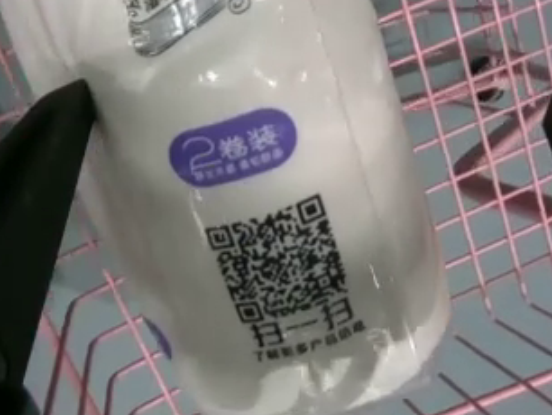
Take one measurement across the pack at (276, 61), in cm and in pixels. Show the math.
Actual span ≈ 6.2 cm
Opposite edges: (98, 123), (376, 27)
Span in the image = √((376 − 98)² + (123 − 27)²) = 294 px
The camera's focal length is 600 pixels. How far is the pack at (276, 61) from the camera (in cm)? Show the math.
Depth = focal length × actual span ÷ span in the image = 600 × 6.2 ÷ 294 = 12.7 cm
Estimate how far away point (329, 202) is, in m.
0.125
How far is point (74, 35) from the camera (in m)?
0.122
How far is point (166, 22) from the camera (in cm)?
11.5
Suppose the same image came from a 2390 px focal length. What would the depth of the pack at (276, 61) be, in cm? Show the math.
Depth = focal length × actual span ÷ span in the image = 2390 × 6.2 ÷ 294 = 50.4 cm
